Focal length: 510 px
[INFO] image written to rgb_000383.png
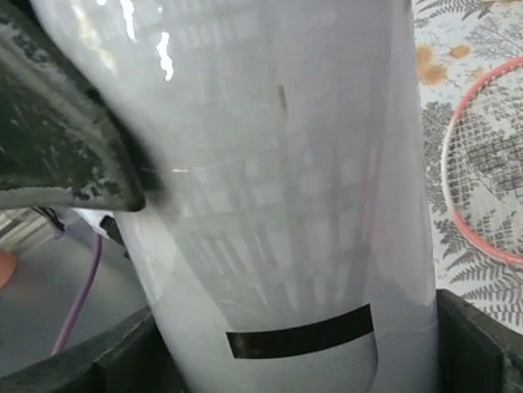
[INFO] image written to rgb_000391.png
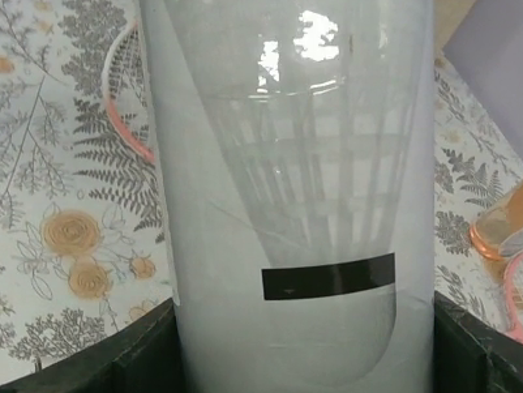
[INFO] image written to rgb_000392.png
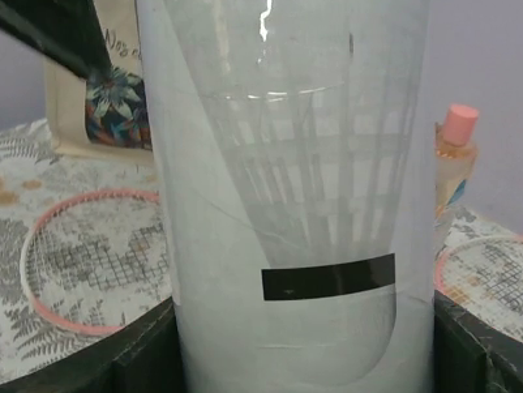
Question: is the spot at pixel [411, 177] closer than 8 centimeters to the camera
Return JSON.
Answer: {"estimate": false}

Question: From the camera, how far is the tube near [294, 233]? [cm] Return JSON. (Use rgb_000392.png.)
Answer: {"estimate_cm": 9.0}

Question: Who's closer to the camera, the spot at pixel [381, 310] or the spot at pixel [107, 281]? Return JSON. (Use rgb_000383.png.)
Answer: {"estimate": "spot at pixel [381, 310]"}

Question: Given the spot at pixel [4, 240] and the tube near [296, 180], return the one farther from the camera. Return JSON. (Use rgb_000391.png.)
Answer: {"estimate": "spot at pixel [4, 240]"}

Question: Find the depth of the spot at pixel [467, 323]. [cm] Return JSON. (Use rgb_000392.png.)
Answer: {"estimate_cm": 10.8}

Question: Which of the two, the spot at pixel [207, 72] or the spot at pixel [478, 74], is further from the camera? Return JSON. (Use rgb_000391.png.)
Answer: {"estimate": "spot at pixel [478, 74]"}

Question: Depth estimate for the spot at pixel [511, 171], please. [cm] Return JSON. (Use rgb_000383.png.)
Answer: {"estimate_cm": 44.0}

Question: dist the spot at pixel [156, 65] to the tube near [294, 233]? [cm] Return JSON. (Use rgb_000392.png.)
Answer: {"estimate_cm": 4.0}

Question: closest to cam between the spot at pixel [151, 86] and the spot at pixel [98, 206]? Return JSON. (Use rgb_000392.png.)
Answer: {"estimate": "spot at pixel [151, 86]"}

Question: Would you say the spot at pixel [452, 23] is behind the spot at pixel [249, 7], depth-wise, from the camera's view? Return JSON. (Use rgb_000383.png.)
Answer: {"estimate": true}

